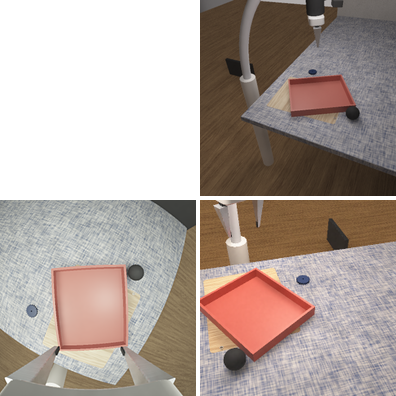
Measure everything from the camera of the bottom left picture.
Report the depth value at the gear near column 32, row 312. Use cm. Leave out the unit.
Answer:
39.6
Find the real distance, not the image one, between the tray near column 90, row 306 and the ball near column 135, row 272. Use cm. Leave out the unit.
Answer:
19.6
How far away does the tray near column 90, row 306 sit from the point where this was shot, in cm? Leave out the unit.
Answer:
41.9
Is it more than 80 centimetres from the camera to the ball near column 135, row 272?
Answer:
no
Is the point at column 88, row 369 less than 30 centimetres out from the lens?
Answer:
no
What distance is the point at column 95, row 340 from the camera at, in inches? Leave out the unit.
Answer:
16.8
